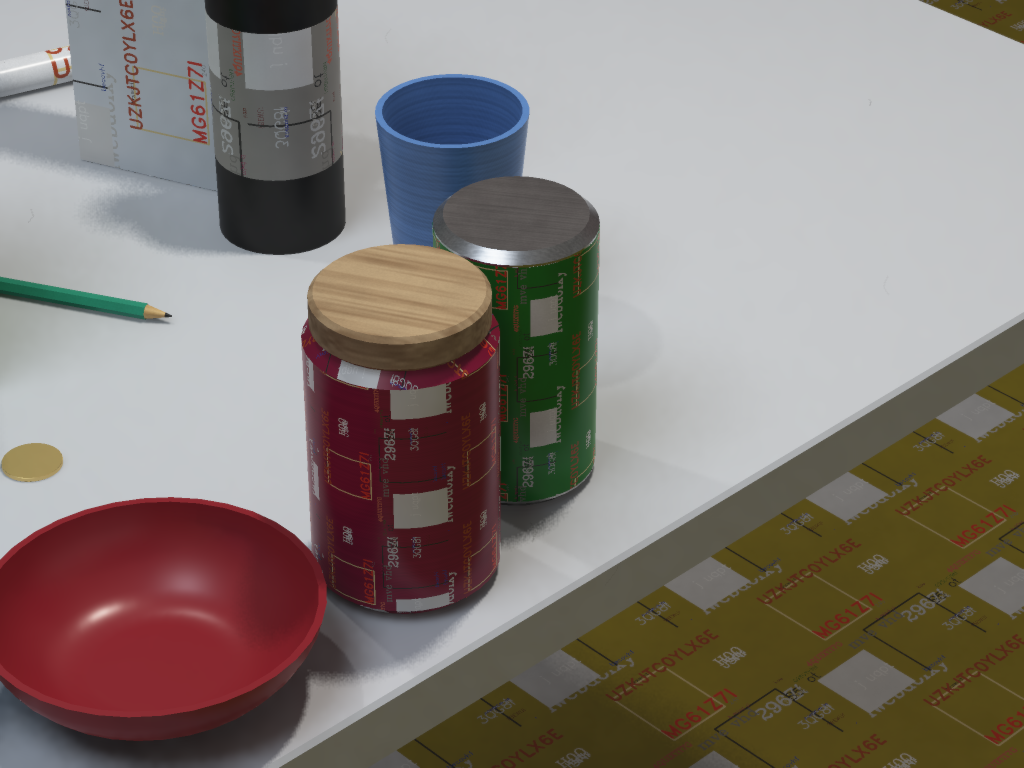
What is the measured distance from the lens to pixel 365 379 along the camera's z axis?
1.03m

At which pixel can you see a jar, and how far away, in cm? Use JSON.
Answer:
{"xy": [403, 427], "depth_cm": 103.6}

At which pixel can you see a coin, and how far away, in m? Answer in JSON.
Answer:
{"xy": [32, 462], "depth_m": 1.172}

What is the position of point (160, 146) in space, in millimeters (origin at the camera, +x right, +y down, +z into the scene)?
(-170, -115, 1361)

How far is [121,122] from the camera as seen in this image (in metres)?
1.36

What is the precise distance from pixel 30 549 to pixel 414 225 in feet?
0.79

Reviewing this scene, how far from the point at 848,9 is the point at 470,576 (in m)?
0.56

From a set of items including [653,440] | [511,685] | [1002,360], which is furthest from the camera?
[511,685]

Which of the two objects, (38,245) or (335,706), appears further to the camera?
(38,245)

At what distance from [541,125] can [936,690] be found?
1110mm

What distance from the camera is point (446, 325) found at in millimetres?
1025

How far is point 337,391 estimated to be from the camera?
103.6 cm

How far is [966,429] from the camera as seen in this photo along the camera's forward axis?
2.72m

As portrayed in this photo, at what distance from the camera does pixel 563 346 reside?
1109 millimetres

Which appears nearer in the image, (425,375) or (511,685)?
(425,375)

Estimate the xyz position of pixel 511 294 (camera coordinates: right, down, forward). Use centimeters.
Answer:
(0.0, -3.5, 108.9)

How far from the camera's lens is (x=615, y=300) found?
1.28 m

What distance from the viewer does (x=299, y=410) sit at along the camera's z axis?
120.8cm

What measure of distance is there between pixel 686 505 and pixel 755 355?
0.384 feet
